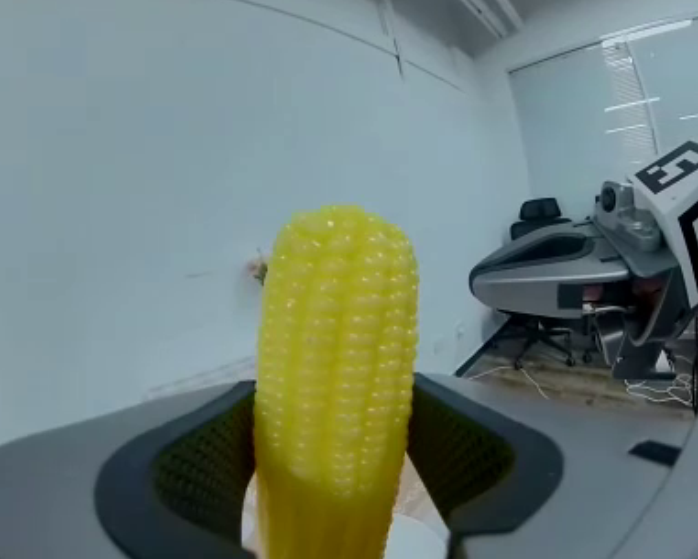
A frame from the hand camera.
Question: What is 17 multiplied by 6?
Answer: 17 multiplied by 6 is 102.

Question: what is distance of pixel (173, 299) to the camera
A rough figure will do.
Answer: 0.7 metres

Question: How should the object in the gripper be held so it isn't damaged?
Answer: Grip it gently but firmly around its sides so that it doesn't slip or get crushed.

Question: Check if the upright corn cob @ (338, 391) is closer to camera than pixel (405, 103).
Answer: yes

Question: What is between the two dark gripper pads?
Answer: A yellow corn cob is held between the two gripper pads.

Question: Need depth of pixel (341, 112) from the camera. A rough figure will do.
Answer: 1.2 metres

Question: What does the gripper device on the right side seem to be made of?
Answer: Grey and black plastic

